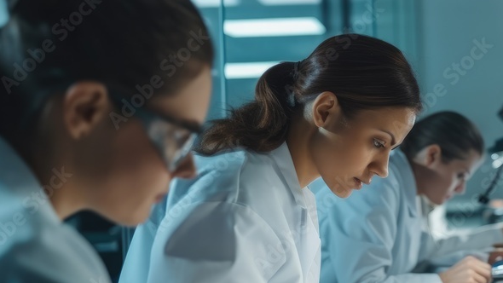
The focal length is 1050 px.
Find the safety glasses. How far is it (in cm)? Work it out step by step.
Pixel: (165, 134)
Endpoints: (109, 89), (190, 153)
Size in the image = √((190 - 109)² + (153 - 89)²) = 103 px
True size ≈ 12.0 cm
Depth = focal length · true size / size in the image = 1050 · 12.0 / 103 = 122.3 cm
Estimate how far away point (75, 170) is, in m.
1.180
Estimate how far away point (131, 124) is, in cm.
118.3
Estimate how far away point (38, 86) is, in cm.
115.1
